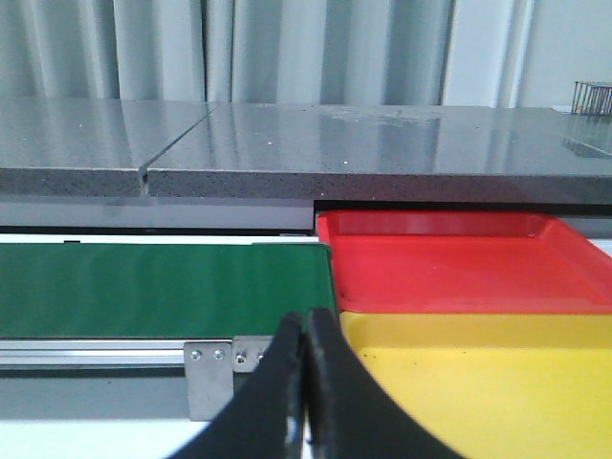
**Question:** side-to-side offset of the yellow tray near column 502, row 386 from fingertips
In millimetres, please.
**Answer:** To line the gripper up with the yellow tray, it needs to move 154 mm to the right.

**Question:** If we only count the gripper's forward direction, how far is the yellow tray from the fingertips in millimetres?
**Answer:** Looking down the gripper's axis, the fingertips are behind the yellow tray by 211 mm.

